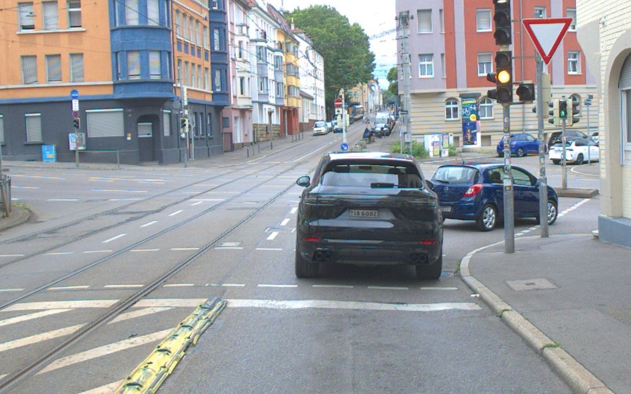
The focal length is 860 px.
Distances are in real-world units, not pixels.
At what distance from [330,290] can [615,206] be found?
6.22 meters

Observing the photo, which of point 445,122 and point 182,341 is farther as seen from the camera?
point 445,122

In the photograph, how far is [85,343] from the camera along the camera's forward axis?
765 cm

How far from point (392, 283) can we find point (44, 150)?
162 ft

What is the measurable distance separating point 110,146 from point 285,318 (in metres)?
49.8

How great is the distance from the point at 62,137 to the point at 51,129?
869mm

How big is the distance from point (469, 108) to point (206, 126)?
70.6 feet

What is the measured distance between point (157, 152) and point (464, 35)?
25.7m

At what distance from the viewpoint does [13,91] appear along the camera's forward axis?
188ft

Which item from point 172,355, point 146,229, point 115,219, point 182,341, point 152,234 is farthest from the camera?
point 115,219

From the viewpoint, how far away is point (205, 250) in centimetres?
1504

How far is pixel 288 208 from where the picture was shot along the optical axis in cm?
2368

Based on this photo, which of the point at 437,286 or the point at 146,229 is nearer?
the point at 437,286

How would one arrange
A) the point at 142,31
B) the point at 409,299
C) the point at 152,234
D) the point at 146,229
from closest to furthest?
the point at 409,299, the point at 152,234, the point at 146,229, the point at 142,31

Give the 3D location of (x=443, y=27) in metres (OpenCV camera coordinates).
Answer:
(10.07, -12.80, 67.01)

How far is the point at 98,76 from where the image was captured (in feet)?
186

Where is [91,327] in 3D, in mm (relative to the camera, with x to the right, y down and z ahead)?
(-2155, 1196, 8468)

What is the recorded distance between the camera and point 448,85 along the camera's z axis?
221ft

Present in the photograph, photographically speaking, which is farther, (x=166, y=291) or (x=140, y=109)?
(x=140, y=109)

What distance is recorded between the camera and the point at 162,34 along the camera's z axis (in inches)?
2203

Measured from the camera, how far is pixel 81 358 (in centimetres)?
712

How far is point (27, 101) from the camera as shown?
5710 centimetres

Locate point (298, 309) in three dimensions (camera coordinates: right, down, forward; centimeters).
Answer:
(-18, 116, 935)
